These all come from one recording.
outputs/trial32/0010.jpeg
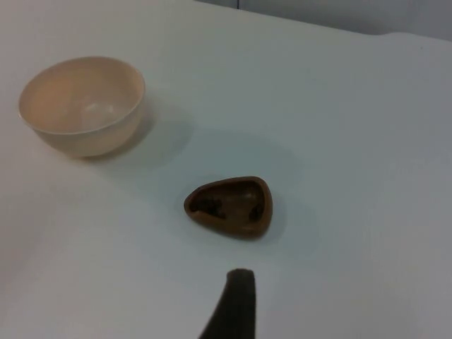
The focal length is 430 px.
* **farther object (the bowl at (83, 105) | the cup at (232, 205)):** The bowl.
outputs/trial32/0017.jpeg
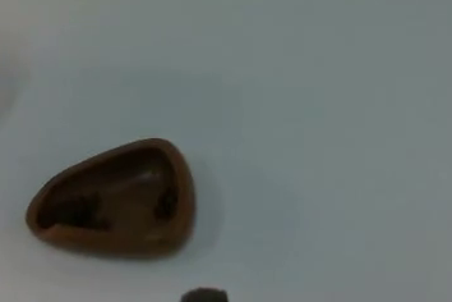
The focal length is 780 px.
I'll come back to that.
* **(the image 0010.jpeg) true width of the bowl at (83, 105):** 5.5 inches.
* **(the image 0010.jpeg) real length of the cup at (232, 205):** 3.7 inches.
